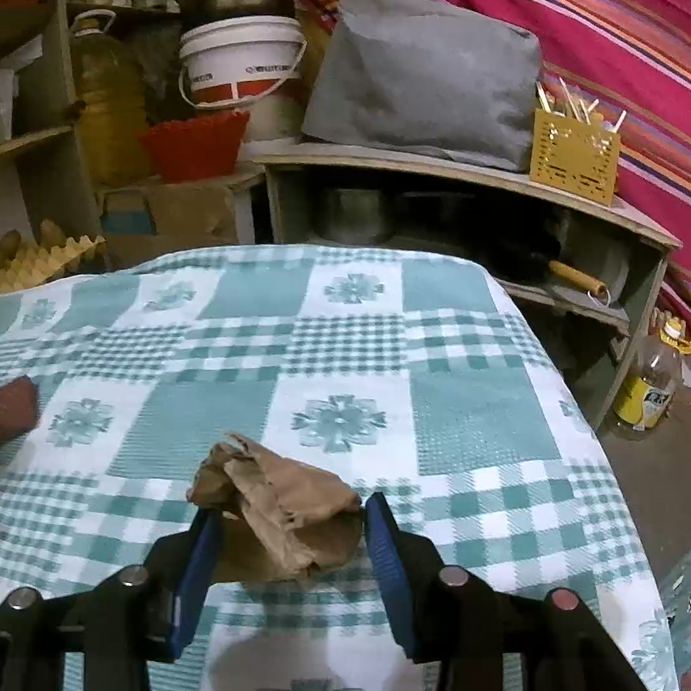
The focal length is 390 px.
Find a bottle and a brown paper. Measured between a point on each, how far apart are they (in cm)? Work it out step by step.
Bottle: at (108, 120), depth ≈ 62.3 cm
Brown paper: at (291, 517), depth ≈ 10.6 cm
Gap in the image plane ≈ 76.5 cm
Depth gap = 62.3 − 10.6 = 51.7 cm
Distance = √(gap in the image plane² + depth gap²) = √(76.5² + 51.7²) = 92.3 cm
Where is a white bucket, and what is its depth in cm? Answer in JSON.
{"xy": [259, 71], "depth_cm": 62.2}
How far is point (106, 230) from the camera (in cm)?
69.6
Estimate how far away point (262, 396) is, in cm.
22.7
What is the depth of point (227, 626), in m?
0.13
